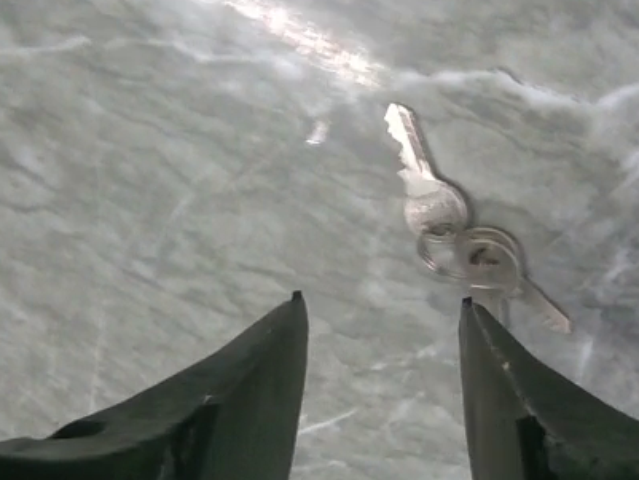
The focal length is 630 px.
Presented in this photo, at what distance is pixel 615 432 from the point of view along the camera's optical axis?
70 mm

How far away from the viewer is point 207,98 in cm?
19.6

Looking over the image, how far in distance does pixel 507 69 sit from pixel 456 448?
5.00 inches

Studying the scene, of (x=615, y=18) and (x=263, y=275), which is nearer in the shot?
(x=615, y=18)

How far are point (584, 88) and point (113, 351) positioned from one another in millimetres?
210

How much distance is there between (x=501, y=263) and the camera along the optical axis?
0.172 metres

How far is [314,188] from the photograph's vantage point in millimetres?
191

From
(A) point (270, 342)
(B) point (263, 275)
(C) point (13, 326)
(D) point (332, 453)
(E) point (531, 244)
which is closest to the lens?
(A) point (270, 342)

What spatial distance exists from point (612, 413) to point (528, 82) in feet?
0.309

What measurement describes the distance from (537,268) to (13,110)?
0.620 feet

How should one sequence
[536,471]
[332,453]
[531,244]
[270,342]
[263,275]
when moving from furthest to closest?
[332,453] → [263,275] → [531,244] → [270,342] → [536,471]

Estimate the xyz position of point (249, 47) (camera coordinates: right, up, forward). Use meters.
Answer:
(-0.019, 0.055, 0.182)

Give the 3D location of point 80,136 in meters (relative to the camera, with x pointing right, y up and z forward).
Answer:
(-0.081, 0.036, 0.227)

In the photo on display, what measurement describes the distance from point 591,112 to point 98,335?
0.693ft

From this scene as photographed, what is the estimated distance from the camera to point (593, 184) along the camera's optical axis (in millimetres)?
152

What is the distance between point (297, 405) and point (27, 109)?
0.155m

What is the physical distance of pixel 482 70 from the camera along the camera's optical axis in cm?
15.3

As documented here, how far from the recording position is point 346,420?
0.225 meters

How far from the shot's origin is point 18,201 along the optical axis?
257mm

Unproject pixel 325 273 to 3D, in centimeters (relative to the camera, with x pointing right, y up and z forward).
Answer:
(0.2, -1.1, 20.3)

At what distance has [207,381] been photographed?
3.88 inches

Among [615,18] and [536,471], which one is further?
[615,18]

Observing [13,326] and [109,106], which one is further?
[13,326]
